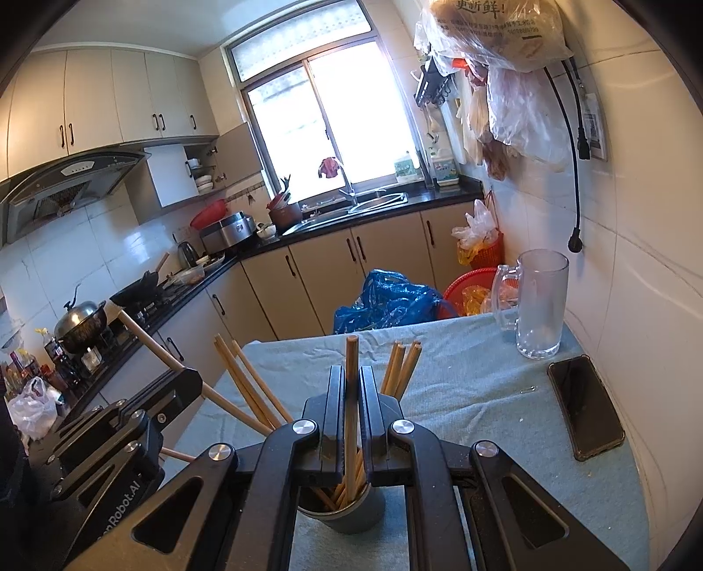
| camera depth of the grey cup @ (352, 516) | 18.2 cm |
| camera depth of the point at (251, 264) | 157.4 cm |
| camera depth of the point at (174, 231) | 164.3 cm |
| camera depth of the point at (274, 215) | 171.4 cm |
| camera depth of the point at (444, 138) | 133.5 cm |
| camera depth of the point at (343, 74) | 141.7 cm |
